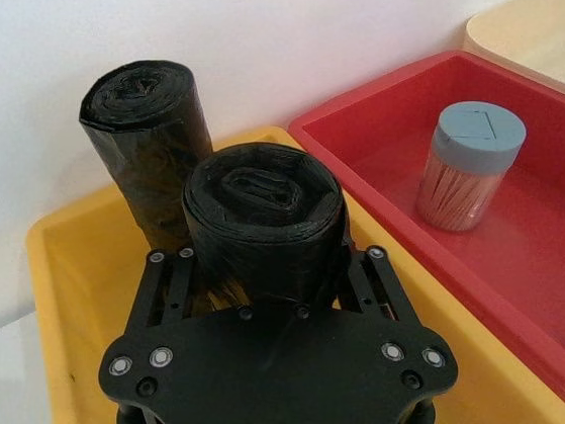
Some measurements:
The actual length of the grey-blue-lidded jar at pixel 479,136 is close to 9.3 cm.
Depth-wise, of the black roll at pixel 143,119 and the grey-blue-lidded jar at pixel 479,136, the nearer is the black roll.
